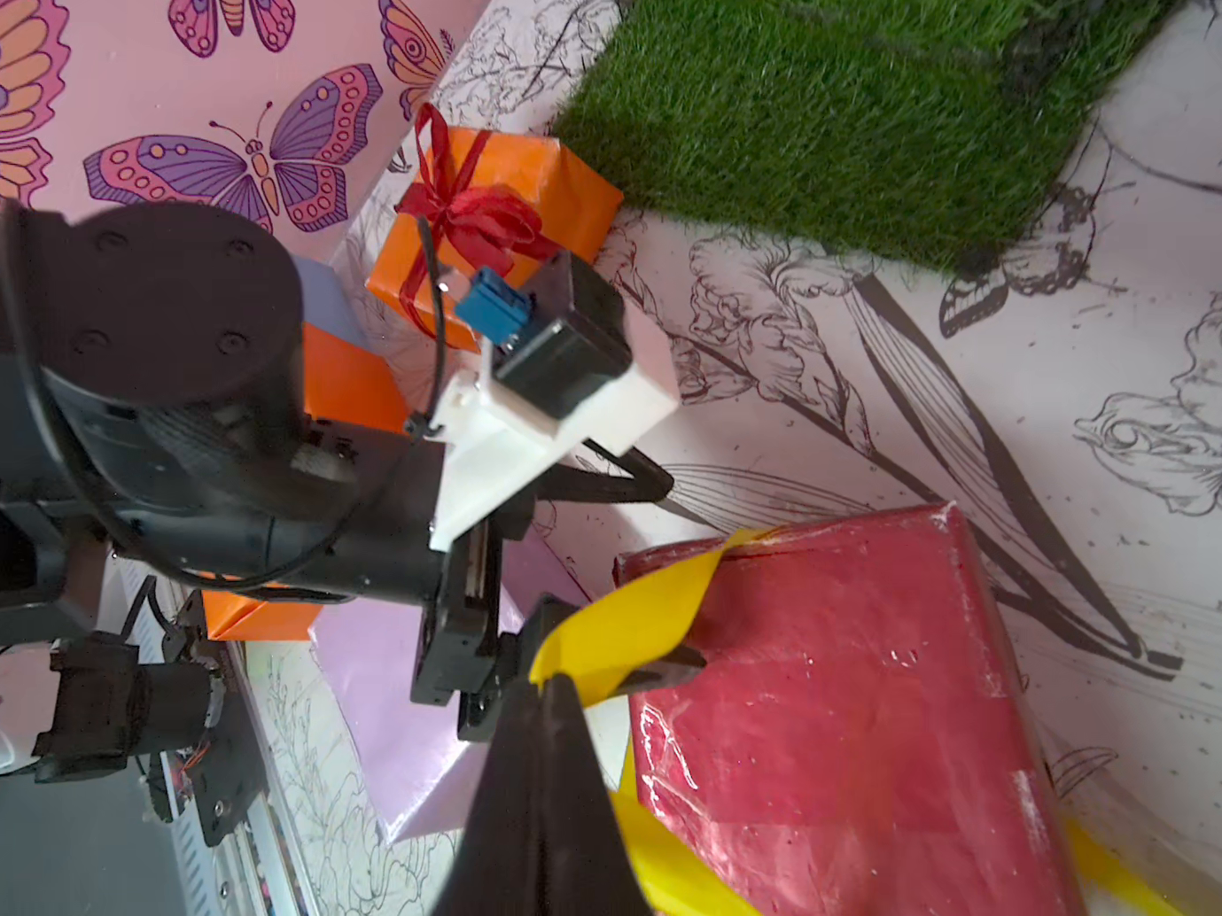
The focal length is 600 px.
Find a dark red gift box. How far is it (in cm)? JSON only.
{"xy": [838, 766], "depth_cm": 20.3}
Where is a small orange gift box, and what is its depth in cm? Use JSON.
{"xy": [508, 197], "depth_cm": 37.9}
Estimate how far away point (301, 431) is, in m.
0.176
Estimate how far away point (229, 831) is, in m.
0.470
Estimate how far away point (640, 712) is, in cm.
24.3
